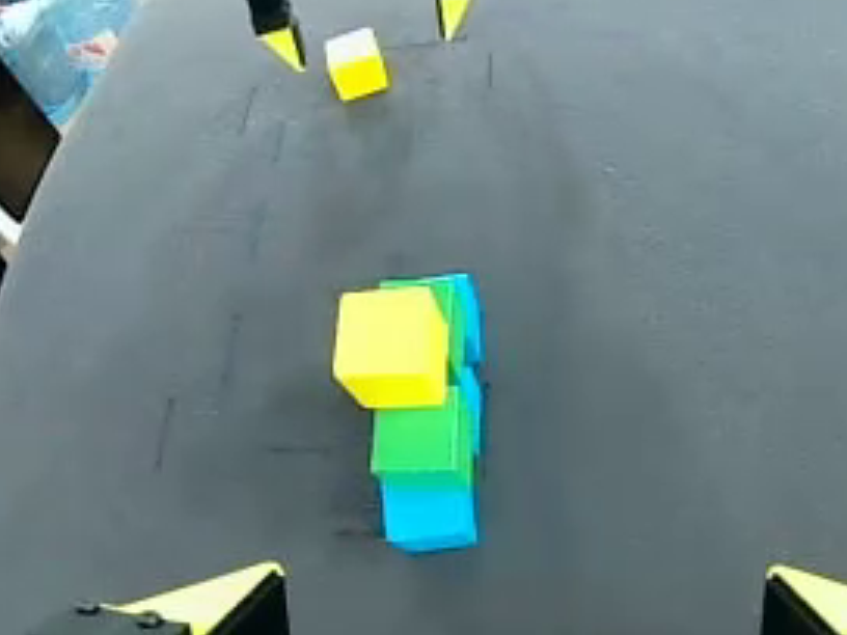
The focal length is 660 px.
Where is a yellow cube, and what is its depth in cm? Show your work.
Position in the image: (390, 347)
Edges: (334, 348), (446, 348)
Size in the image = 446 - 334 = 112 px
True size: about 3.6 cm
Depth = focal length * true size / size in the image = 660 * 3.6 / 112 = 21.2 cm
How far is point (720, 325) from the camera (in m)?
0.289
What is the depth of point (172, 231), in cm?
35.0
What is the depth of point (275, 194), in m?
0.352
